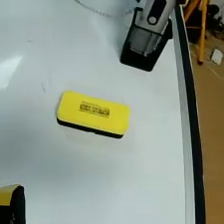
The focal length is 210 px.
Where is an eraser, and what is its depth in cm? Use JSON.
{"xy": [93, 113], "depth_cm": 30.9}
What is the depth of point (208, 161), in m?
1.304
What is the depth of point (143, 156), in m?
0.324
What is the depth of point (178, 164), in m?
0.335
